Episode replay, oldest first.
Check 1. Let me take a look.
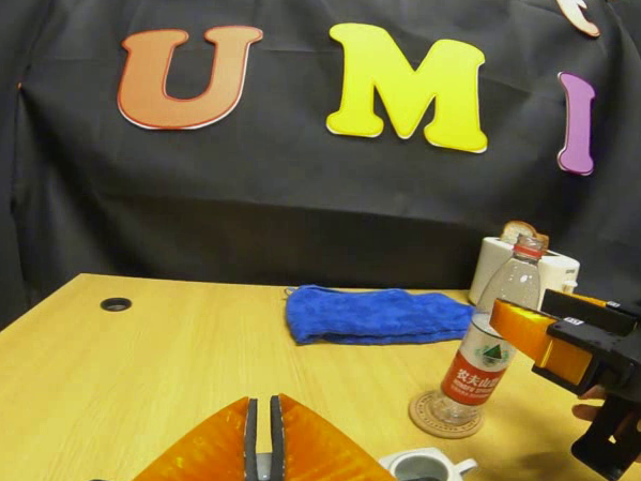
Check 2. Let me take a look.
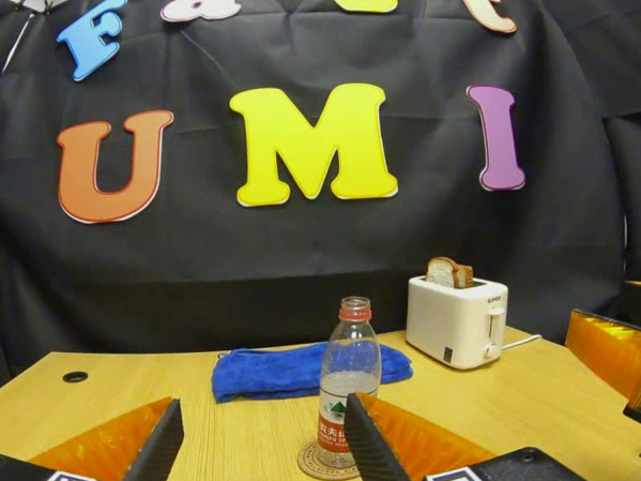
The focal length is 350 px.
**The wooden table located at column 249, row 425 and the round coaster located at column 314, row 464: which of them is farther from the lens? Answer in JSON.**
{"estimate": "wooden table"}

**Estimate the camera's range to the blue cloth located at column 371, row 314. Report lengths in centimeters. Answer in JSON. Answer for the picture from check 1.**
{"estimate_cm": 51.0}

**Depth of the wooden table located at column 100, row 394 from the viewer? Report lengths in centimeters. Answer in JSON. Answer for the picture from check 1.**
{"estimate_cm": 25.2}

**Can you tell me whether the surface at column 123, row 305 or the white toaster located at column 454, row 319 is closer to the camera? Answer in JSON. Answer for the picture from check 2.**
{"estimate": "white toaster located at column 454, row 319"}

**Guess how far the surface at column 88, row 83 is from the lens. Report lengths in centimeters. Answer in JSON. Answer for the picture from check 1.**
{"estimate_cm": 54.1}

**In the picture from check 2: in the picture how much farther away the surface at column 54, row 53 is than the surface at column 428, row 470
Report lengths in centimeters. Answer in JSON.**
{"estimate_cm": 55.4}

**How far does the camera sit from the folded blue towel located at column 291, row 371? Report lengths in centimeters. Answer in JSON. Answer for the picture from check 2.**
{"estimate_cm": 52.0}

